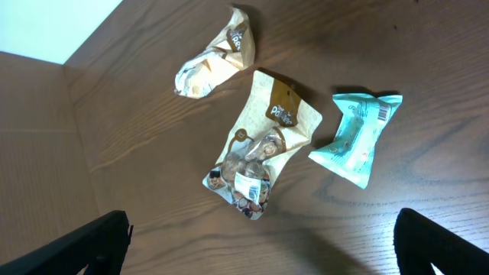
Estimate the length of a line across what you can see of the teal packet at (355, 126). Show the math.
Physical size: about 11.2 cm
Endpoints: (336, 173), (369, 95)
Size in pixels = sqrt((369 - 336)^2 + (173 - 95)^2) = 85 px
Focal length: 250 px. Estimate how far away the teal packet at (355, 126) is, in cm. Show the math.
Distance from the camera = focal length * physical size / size in pixels = 250 * 11.2 / 85 = 32.9 cm
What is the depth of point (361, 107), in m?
0.311
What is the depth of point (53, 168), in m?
0.622
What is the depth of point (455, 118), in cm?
30.0
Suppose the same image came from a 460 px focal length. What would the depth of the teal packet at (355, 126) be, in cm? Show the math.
Distance from the camera = focal length * physical size / size in pixels = 460 * 11.2 / 85 = 60.6 cm
